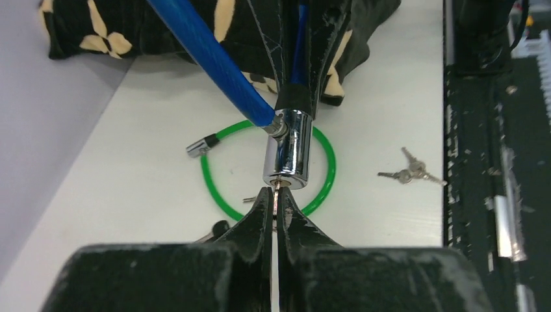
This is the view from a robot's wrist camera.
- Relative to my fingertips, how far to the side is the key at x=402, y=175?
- right by 166 millimeters
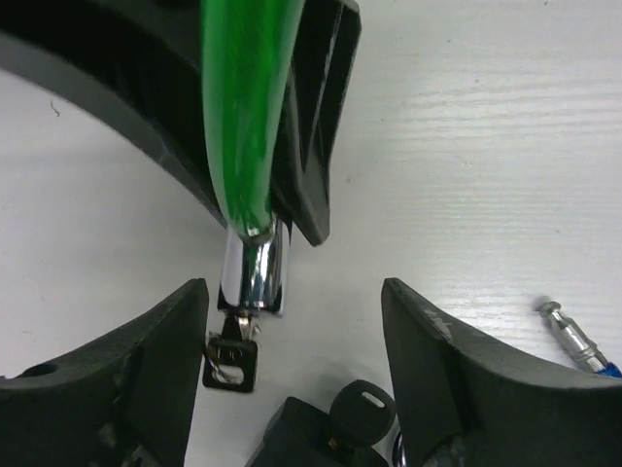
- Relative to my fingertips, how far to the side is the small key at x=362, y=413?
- right by 28 millimeters
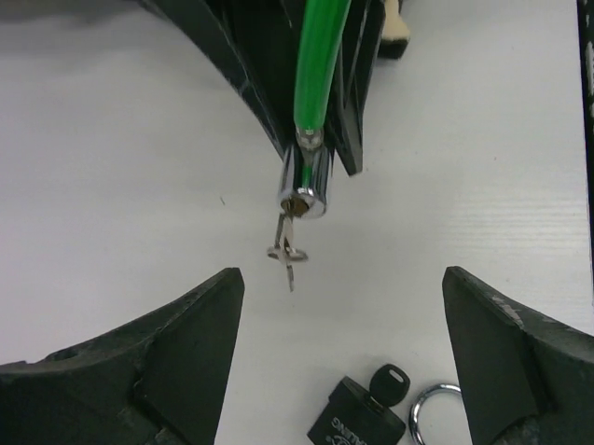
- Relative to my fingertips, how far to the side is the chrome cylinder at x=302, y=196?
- left by 16 millimeters
